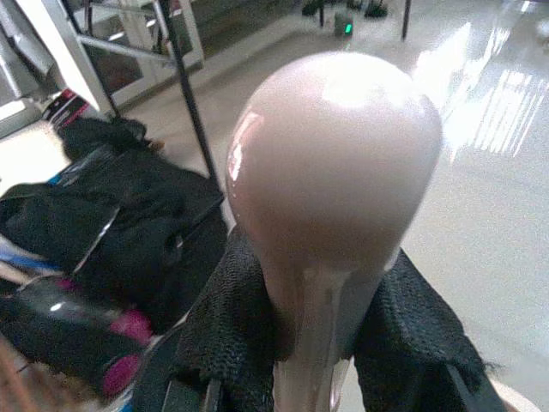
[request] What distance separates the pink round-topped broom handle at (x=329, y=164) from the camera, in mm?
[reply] about 58 millimeters
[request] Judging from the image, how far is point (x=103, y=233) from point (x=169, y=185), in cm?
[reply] about 24.0 centimeters
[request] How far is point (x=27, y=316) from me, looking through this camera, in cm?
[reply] about 59.7 centimeters
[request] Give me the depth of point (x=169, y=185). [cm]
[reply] about 87.9 centimeters
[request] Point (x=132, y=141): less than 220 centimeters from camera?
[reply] yes
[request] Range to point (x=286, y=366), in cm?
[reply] about 7.4 centimeters
